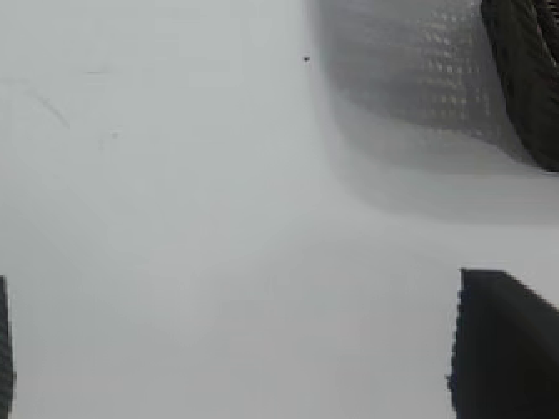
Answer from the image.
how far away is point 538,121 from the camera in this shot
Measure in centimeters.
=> 41 centimeters
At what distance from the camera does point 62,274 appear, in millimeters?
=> 383 millimeters
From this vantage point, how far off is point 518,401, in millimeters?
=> 107 millimeters
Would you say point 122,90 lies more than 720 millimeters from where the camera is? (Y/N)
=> N
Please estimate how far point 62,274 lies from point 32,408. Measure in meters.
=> 0.06 meters
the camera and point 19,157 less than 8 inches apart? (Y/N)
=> N
